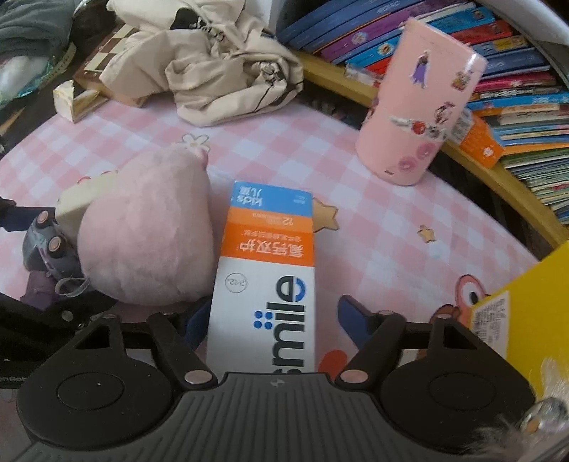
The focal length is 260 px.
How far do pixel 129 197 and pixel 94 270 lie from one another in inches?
1.69

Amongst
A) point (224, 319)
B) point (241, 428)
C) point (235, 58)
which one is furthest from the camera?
point (235, 58)

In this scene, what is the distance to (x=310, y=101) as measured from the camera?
1.062 feet

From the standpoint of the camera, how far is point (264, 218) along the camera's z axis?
0.155 meters

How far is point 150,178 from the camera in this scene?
0.425ft

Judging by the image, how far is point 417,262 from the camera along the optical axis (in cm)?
20.5

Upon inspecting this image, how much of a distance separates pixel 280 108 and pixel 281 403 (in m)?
0.317

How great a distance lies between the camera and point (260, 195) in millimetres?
163

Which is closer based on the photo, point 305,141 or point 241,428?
point 241,428

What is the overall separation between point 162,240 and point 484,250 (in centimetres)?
30.7

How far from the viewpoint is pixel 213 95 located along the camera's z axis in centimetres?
26.2

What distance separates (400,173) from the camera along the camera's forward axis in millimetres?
240

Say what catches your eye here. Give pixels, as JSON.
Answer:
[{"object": "yellow box", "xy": [526, 305]}]

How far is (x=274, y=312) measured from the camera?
0.412ft

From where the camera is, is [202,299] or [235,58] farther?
[235,58]

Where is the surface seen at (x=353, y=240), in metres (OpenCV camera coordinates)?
(0.063, 0.003, 0.206)

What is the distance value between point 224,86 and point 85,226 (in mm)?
218

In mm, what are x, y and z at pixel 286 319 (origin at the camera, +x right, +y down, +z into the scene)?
(6, 40, 125)
